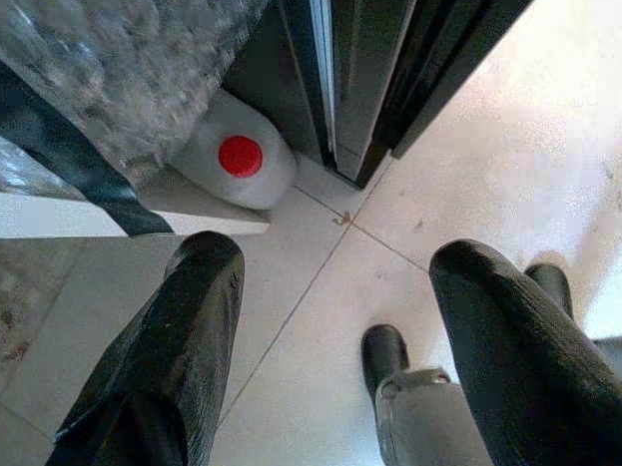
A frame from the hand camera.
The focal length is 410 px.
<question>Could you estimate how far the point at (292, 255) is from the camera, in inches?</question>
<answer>Around 25.4 inches</answer>
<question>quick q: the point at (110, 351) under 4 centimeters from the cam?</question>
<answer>No</answer>
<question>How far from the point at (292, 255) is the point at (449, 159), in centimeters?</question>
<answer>Around 28.8 centimeters</answer>
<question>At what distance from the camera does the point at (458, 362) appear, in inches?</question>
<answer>Around 3.7 inches</answer>
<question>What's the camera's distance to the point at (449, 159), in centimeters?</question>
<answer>Around 61.7 centimeters</answer>
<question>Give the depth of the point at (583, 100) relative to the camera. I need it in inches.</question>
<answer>Around 23.5 inches</answer>
